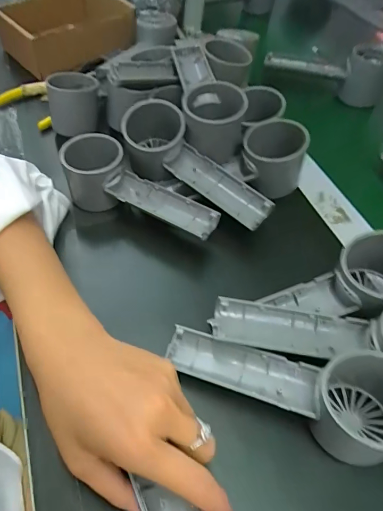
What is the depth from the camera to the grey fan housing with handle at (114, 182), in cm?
33.9
